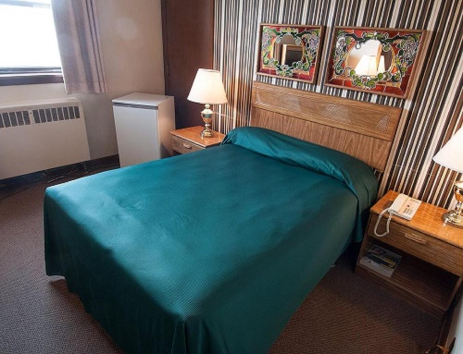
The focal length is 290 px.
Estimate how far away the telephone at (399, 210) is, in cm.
178.7
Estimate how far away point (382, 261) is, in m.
2.010
